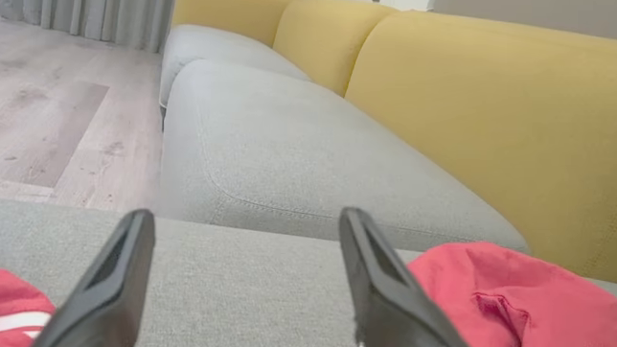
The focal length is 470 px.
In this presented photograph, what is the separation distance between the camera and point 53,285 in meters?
0.267

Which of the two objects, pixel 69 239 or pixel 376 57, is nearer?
pixel 69 239

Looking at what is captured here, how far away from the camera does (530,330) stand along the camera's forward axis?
0.294 metres

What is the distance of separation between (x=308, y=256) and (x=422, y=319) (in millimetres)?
337

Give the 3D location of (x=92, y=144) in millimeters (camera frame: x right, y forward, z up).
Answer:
(-698, 1443, 96)

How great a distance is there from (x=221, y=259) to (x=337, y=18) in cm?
171.2

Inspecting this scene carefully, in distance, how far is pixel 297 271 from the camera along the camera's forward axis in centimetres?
37.9

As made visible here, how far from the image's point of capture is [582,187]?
798mm

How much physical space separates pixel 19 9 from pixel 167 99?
214.3 cm

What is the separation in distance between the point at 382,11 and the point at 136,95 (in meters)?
1.167

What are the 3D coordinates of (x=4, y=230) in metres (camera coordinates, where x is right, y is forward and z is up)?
(-0.218, 0.308, -0.041)

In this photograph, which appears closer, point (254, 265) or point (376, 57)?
point (254, 265)

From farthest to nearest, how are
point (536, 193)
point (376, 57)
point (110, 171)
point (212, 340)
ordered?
1. point (376, 57)
2. point (110, 171)
3. point (536, 193)
4. point (212, 340)

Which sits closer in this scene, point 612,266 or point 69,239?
point 69,239

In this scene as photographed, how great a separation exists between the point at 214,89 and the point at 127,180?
15.99 inches

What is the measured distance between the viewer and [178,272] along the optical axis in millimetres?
326

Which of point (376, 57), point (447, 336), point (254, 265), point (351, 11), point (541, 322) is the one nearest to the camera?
point (447, 336)

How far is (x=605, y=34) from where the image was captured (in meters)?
1.195

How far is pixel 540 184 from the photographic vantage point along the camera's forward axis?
86.8cm

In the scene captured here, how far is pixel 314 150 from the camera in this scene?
0.796 metres

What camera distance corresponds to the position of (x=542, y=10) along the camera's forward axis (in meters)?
1.399

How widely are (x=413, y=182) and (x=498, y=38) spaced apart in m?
0.481

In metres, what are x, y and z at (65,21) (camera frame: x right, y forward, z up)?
(-1.726, 3.157, 1.090)
